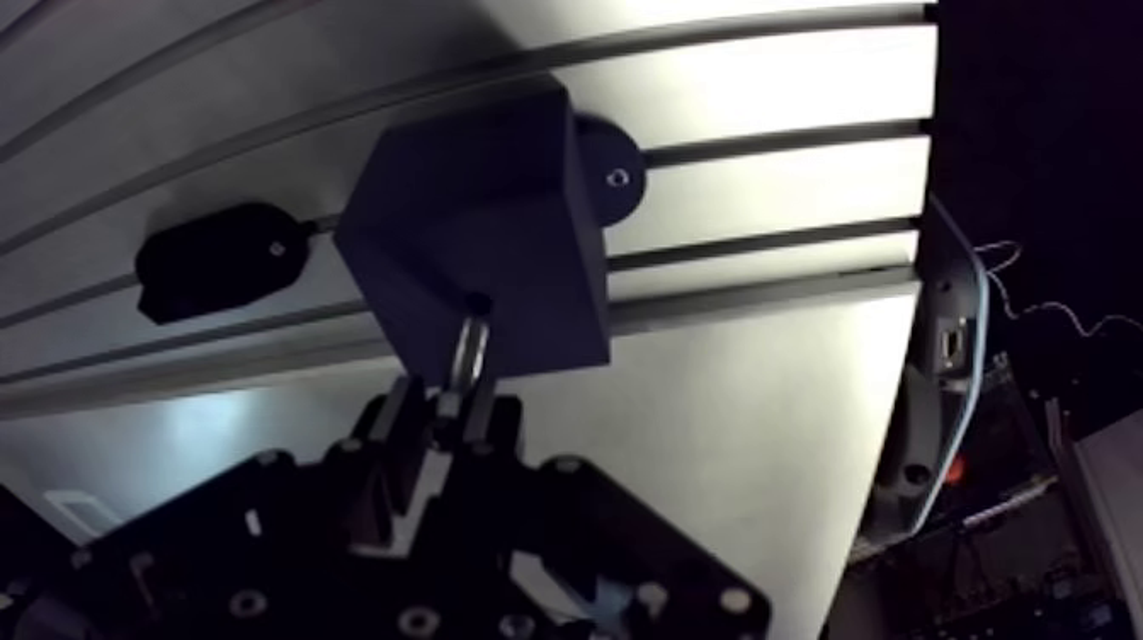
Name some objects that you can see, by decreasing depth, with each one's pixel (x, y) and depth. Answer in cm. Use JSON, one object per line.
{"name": "dark round bracket", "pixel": [613, 164], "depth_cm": 24.0}
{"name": "dark blue box", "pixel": [489, 200], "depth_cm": 18.5}

